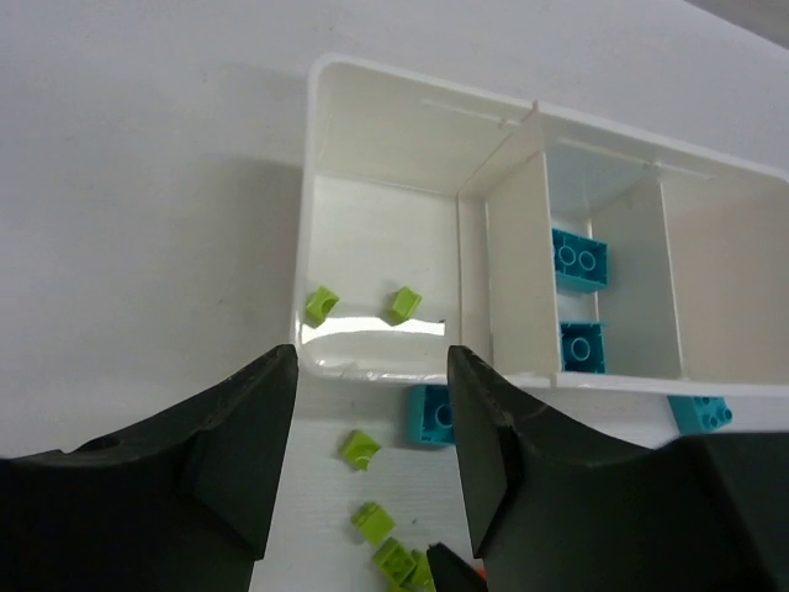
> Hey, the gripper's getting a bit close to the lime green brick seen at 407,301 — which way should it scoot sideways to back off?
left
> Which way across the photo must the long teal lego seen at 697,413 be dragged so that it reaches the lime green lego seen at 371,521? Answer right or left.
left
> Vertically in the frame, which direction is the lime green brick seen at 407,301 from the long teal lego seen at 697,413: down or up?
up
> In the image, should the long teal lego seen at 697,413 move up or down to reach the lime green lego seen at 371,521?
down
